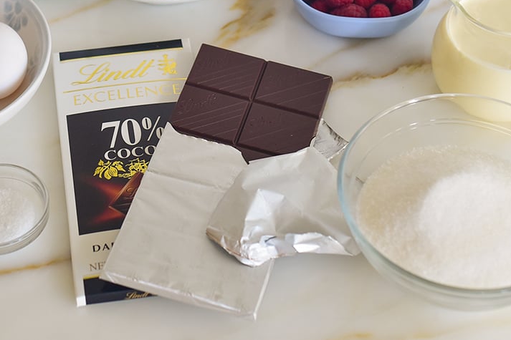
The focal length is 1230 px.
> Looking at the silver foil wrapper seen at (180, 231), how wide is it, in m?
0.089 metres
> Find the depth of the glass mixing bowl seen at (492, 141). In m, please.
0.737 metres
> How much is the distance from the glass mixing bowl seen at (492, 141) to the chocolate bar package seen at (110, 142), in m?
0.232 metres
